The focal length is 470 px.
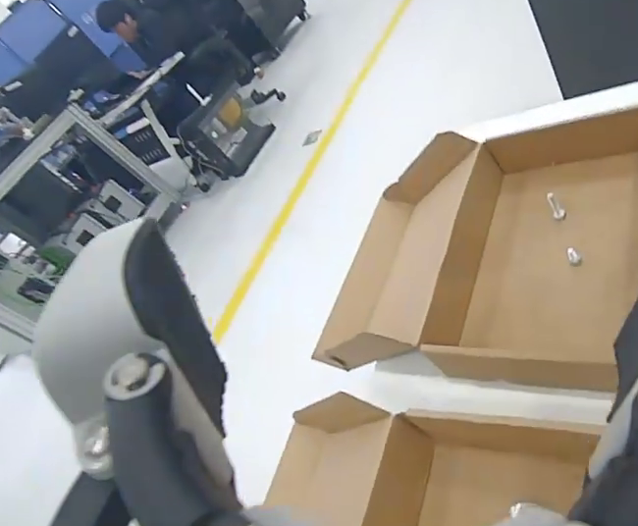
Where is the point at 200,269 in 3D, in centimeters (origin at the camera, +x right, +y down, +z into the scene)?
(-65.8, 3.4, 278.9)

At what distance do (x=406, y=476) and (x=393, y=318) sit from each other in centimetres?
23.0

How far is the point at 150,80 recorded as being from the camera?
9.831 ft

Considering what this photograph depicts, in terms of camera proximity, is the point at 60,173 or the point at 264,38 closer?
the point at 60,173

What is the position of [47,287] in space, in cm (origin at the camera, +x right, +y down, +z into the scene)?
(-156.1, 13.7, 296.3)

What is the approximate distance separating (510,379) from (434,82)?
231.9cm

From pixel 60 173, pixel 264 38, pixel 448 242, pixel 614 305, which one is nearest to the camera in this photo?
pixel 614 305

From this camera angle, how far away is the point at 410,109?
95.77 inches

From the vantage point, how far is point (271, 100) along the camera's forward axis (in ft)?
12.641

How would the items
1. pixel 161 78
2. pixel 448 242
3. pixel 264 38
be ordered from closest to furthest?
pixel 448 242, pixel 161 78, pixel 264 38

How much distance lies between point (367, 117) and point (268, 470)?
193.3 centimetres

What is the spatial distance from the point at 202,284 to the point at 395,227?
204.0 cm

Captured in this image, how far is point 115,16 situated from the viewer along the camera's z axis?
3.012 meters

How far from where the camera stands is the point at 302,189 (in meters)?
2.622

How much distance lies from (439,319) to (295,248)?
70.79 inches

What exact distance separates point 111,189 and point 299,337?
1948 millimetres

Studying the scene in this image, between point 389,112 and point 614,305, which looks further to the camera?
point 389,112

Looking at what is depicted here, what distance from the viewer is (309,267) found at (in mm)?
2124

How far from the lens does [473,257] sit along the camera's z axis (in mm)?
567

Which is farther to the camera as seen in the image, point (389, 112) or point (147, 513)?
point (389, 112)

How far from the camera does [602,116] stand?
49.8cm

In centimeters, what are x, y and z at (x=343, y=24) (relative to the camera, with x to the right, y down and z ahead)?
(20.0, -212.7, 410.0)

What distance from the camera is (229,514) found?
6.7 centimetres
